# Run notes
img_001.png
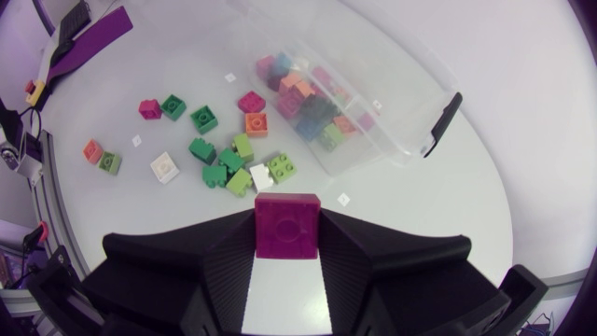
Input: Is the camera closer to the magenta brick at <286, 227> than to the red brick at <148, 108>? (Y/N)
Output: Y
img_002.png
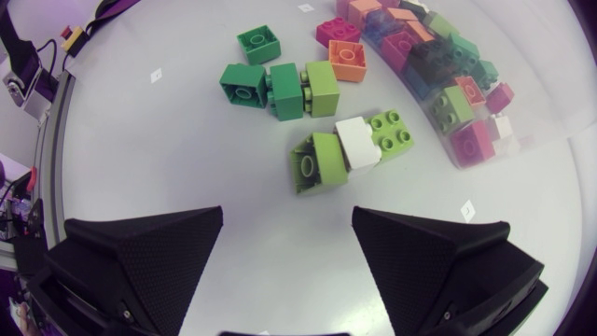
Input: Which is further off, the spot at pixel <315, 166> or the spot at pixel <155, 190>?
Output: the spot at pixel <155, 190>
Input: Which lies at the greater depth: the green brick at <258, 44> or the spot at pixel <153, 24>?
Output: the spot at pixel <153, 24>
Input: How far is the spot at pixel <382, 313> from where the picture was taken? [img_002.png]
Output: 11.4 centimetres
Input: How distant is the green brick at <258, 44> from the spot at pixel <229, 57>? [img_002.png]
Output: 4.2 centimetres
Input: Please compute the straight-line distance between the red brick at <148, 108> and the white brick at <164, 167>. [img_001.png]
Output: 10.4 centimetres
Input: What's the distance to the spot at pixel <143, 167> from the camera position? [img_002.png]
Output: 16.2 centimetres
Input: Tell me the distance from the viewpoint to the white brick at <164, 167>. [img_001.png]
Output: 26.0 centimetres
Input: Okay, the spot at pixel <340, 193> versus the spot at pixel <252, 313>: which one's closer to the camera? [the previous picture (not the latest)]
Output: the spot at pixel <252, 313>
